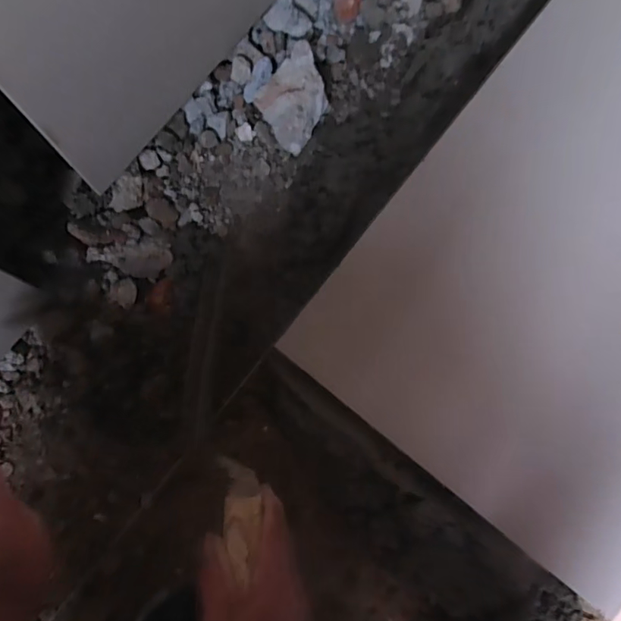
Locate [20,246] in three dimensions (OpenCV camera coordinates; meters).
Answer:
(-0.233, -0.052, 0.387)

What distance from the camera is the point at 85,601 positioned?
16.08 inches

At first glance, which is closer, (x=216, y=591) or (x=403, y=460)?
(x=216, y=591)

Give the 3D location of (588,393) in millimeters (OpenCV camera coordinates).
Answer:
(287, 86, 524)

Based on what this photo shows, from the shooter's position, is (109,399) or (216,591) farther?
(109,399)

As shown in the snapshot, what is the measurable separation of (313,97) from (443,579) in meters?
0.454

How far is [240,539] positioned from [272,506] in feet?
0.105

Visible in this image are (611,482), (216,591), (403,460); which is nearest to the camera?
(216,591)

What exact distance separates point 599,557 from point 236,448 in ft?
1.254

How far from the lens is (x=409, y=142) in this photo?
1.567ft

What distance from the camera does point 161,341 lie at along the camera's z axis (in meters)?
0.420

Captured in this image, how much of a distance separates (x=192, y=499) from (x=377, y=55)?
0.447 metres

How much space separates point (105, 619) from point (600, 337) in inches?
21.56

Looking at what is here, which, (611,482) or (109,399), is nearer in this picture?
(109,399)

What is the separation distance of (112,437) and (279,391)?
0.153 metres

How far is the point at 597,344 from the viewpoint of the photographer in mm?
525

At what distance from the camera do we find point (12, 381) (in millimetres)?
396

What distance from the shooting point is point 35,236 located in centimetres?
38.9

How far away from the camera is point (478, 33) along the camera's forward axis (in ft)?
1.640

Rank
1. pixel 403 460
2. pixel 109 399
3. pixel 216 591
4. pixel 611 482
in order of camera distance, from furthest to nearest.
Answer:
pixel 611 482, pixel 403 460, pixel 109 399, pixel 216 591

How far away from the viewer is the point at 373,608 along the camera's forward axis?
482 millimetres

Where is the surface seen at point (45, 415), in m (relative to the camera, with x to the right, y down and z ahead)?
(-0.228, 0.090, 0.411)

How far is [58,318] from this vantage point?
405mm
